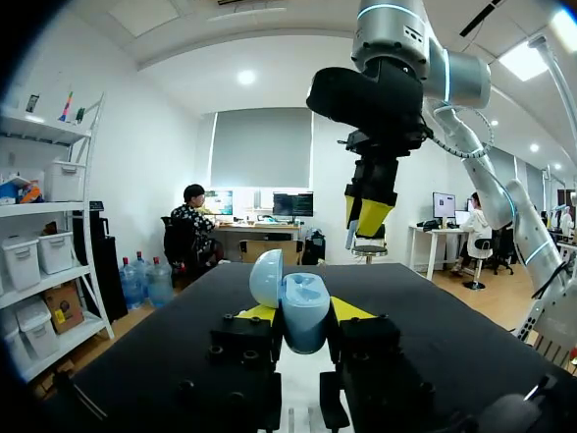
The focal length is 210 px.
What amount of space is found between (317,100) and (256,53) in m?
2.12

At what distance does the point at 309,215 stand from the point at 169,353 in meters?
2.52

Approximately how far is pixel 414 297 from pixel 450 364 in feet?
0.82

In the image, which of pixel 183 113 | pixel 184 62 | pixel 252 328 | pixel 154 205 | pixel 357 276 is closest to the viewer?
pixel 252 328

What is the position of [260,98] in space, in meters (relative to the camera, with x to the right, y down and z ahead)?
(-0.424, -1.672, 2.588)

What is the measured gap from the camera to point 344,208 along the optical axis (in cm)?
284.5

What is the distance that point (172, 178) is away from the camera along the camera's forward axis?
8.175 ft

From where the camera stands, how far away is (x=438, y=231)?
1.87 m

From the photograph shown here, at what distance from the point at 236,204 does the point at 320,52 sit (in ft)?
7.44

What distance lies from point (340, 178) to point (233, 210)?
5.111ft

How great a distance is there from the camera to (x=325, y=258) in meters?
2.85

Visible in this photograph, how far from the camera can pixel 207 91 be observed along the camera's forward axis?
2264 mm

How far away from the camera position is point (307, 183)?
2.88 metres

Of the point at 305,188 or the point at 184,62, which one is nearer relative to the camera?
the point at 184,62

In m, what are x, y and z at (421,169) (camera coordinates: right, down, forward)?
(1.952, -0.716, 2.549)

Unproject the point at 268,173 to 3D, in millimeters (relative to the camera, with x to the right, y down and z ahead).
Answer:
(-292, -619, 2920)

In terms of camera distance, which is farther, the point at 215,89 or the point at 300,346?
the point at 215,89

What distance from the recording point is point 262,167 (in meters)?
2.92

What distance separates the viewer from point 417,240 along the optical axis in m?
2.49

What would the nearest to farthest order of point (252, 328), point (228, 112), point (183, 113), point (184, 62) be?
point (252, 328), point (184, 62), point (183, 113), point (228, 112)

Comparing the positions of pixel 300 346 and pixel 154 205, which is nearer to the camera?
pixel 300 346

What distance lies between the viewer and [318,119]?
2.85m

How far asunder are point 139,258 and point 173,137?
5.464 feet
